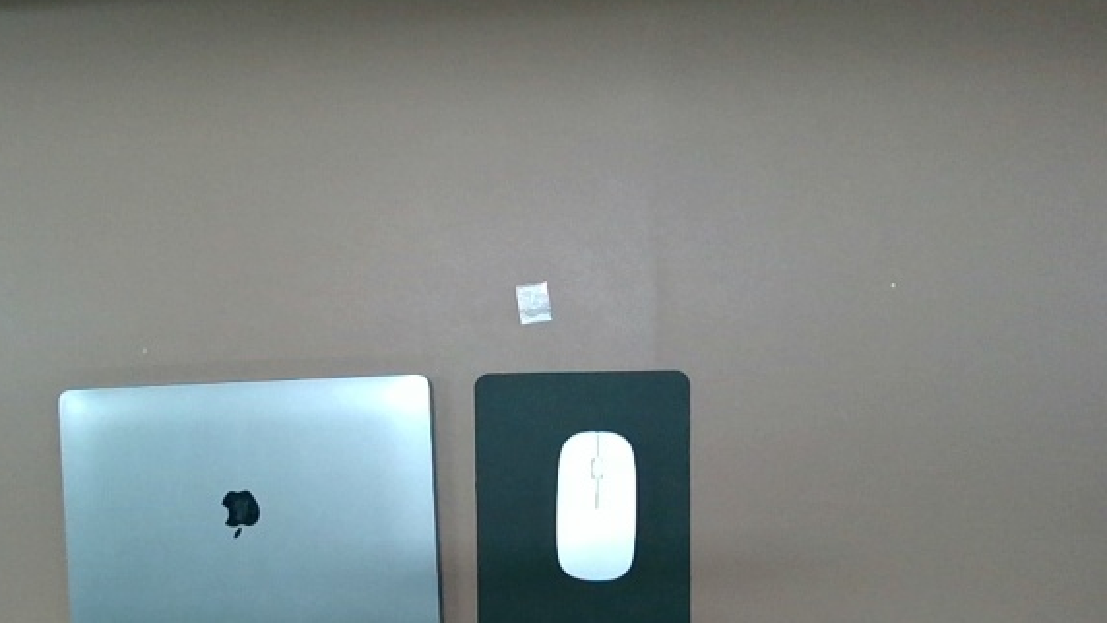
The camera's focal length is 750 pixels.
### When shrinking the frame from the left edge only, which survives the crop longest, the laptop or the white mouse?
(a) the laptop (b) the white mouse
(b) the white mouse

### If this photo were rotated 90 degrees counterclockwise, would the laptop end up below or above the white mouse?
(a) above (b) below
(b) below

